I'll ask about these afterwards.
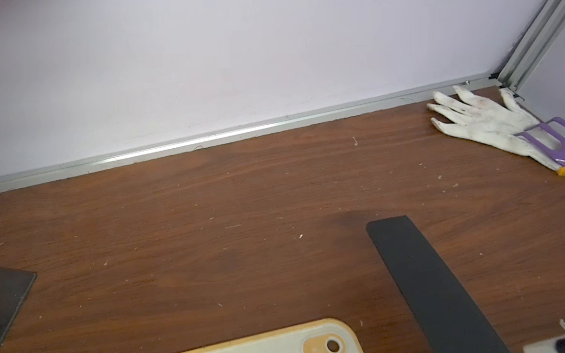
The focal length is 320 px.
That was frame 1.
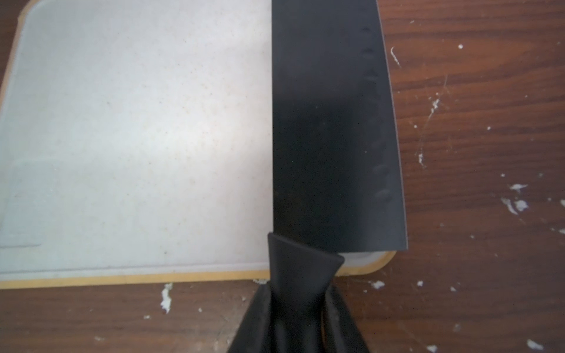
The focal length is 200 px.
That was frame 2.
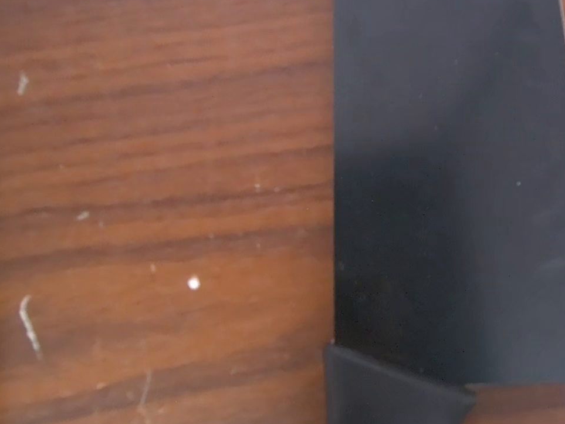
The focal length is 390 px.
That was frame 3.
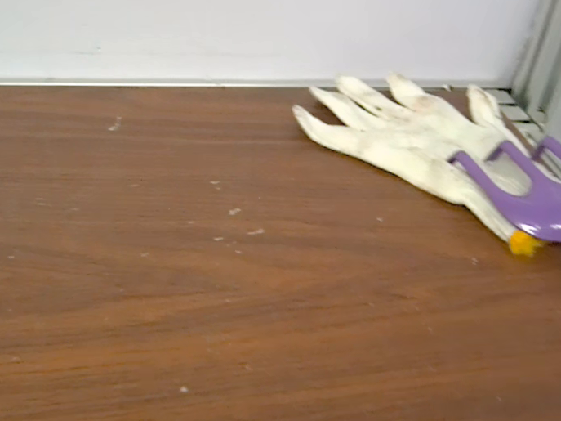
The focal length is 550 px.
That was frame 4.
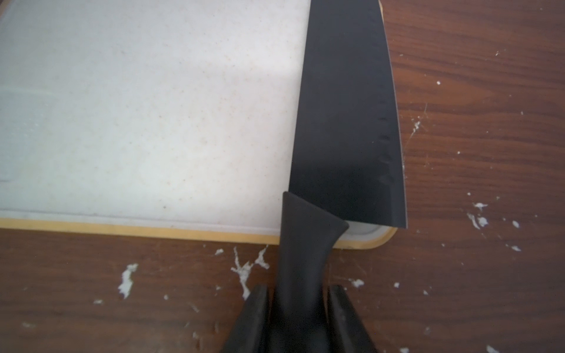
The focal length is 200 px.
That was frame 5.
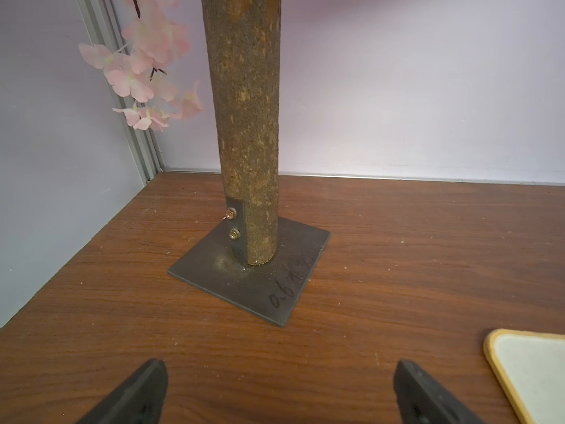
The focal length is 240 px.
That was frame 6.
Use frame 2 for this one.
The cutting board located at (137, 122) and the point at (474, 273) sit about 8.8in from each other.
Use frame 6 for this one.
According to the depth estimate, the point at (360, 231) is 12.0in from the camera.
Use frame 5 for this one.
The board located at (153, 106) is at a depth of 5.0in.
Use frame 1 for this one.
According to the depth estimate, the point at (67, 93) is 15.1in from the camera.
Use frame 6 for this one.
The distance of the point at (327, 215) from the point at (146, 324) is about 9.4in.
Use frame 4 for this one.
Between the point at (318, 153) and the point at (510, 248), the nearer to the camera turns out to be the point at (510, 248).
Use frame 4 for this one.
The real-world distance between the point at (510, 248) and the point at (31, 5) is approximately 14.7in.
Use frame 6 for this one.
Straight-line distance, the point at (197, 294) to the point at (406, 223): 10.7in.
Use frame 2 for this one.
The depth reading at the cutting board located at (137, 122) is 5.3in.
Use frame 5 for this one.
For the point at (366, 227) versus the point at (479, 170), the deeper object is the point at (479, 170).
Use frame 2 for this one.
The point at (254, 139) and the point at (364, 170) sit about 2.7in from each other.
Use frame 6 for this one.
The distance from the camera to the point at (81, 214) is 12.3in.
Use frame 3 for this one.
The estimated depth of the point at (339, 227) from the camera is 4.1in.
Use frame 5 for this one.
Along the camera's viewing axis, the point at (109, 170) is 4.4in out.
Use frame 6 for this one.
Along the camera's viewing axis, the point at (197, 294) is 8.9in out.
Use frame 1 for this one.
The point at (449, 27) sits 22.8in from the camera.
